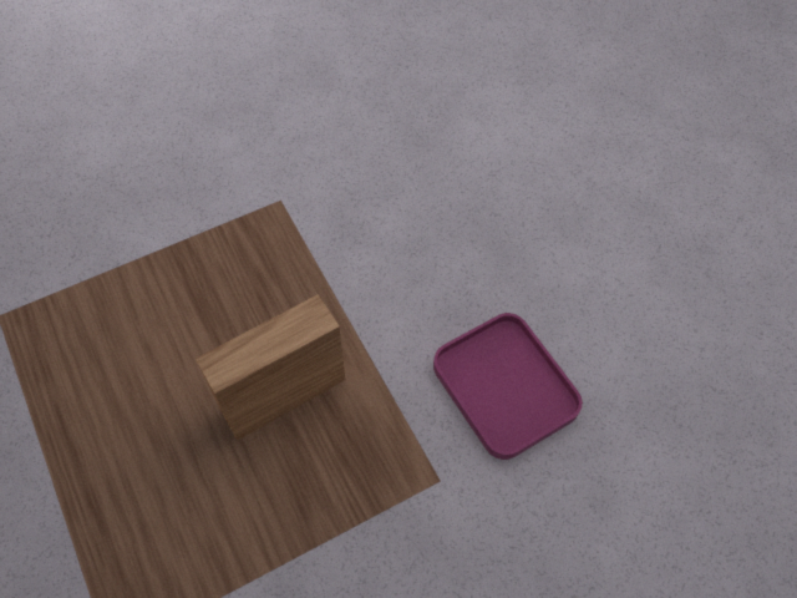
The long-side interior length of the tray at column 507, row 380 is 9 centimetres.
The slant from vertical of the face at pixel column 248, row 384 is 0°.
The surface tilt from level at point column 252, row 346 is 0°.
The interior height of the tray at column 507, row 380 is 1 centimetre.
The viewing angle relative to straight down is 29°.
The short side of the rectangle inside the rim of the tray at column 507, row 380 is 8 centimetres.
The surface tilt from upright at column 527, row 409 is 90°.
